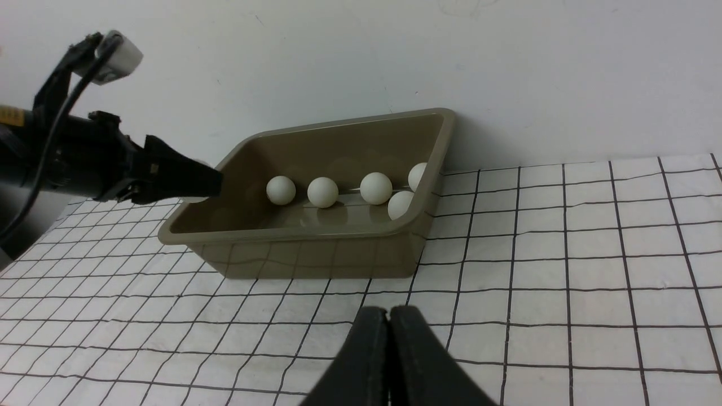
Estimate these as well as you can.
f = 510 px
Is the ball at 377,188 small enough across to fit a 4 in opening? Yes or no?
yes
